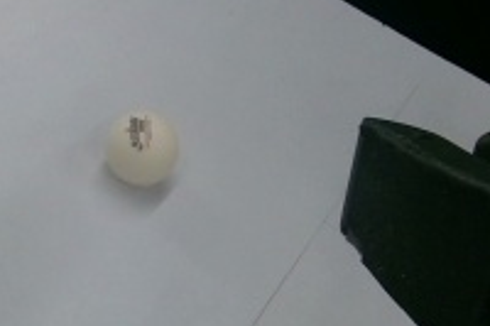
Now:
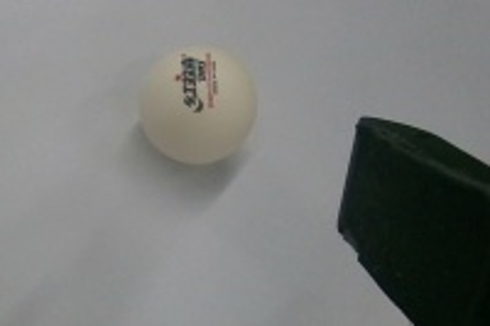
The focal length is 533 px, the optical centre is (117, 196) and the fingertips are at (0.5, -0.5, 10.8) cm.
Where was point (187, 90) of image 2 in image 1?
[133, 138]
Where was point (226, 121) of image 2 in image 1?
[158, 156]
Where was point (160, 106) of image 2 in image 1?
[118, 148]
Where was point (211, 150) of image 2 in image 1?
[151, 175]
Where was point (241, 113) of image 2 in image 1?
[169, 149]
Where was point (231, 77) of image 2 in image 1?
[160, 129]
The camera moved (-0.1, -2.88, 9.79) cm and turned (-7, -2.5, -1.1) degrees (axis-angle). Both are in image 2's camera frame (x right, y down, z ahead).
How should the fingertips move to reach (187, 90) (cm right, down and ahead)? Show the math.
Match in image 1: (133, 138)
Lens distortion: small
With the camera's turn undone = (133, 138) rotated by (7, 2.5, 1.1) degrees = (159, 71)
Disparity in x = 159 − 187 = -28 px
Pixels from centre = 159 − 117 = 42 px
Depth = (focal length × move right − pixels from centre × move ahead) ÷ disparity = (533 × (-0.1) − 42 × 9.79) ÷ (-28) = (-53.3 − 411.18) ÷ (-28) = -464.48 ÷ (-28) = 16.6 cm
Right of the camera = (x − centre x) × depth ÷ focal length = (187 − 117) × 16.6 ÷ 533 = 2.2 cm
Down from the camera = (y − centre y) × depth ÷ focal length = (90 − 196) × 16.6 ÷ 533 = -3.3 cm
From the fingertips = (right, down, depth) − fingertips = (2.2, -3.3, 16.6) − (0.5, -0.5, 10.8) = (1.7, -2.8, 5.8) cm
Would the fingertips close on that exact spot? no
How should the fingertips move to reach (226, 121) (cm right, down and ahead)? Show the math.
Match in image 1: (158, 156)
Lens distortion: small
With the camera's turn undone = (158, 156) rotated by (7, 2.5, 1.1) degrees = (184, 90)
Disparity in x = 184 − 226 = -42 px
Pixels from centre = 184 − 117 = 67 px
Depth = (focal length × move right − pixels from centre × move ahead) ÷ disparity = (533 × (-0.1) − 67 × 9.79) ÷ (-42) = (-53.3 − 655.93) ÷ (-42) = -709.23 ÷ (-42) = 16.9 cm
Right of the camera = (x − centre x) × depth ÷ focal length = (226 − 117) × 16.9 ÷ 533 = 3.5 cm
Down from the camera = (y − centre y) × depth ÷ focal length = (121 − 196) × 16.9 ÷ 533 = -2.4 cm
From the fingertips = (right, down, depth) − fingertips = (3.5, -2.4, 16.9) − (0.5, -0.5, 10.8) = (3.0, -1.9, 6.1) cm
Would the fingertips close on that exact spot? no
